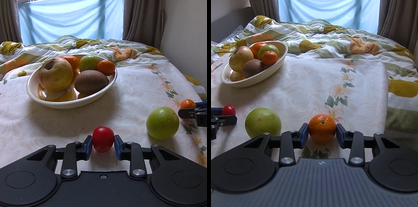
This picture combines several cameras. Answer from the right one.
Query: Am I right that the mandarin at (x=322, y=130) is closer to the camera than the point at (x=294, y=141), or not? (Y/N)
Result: N.
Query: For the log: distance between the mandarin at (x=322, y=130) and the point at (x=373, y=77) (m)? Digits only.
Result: 0.17
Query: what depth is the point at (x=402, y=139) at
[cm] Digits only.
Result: 31
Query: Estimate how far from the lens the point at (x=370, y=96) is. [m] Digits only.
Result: 0.19
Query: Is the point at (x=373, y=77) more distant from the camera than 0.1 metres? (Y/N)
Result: Y.
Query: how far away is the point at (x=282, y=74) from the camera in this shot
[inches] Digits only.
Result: 10
